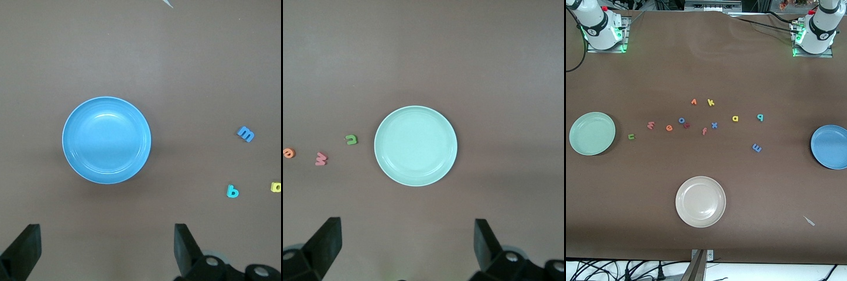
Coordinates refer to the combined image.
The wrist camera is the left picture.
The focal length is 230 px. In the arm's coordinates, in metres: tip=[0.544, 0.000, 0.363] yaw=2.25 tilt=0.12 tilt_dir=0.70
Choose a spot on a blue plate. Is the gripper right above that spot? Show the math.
Blue plate: pixel (107, 141)
Spot straight below the gripper: (117, 137)
Offset right in the image: about -0.023 m
Offset up in the image: about -0.008 m
Image right, in the arm's axes = (cos(yaw), sin(yaw)) = (cos(2.25), sin(2.25)) = (-0.628, 0.778)
Image up, in the arm's axes = (-sin(yaw), cos(yaw)) = (-0.778, -0.628)
Move = offset right * image right + offset up * image up = -0.023 * (-0.628, 0.778) + (-0.008) * (-0.778, -0.628) = (0.021, -0.013) m
Goal = tip + move = (0.544, 0.000) + (0.021, -0.013) = (0.565, -0.013) m
Distance to move = sqrt(0.021^2 + (-0.013)^2) = 0.025 m
Lined up (within 0.02 m)? 0.025 >= 0.02, so no
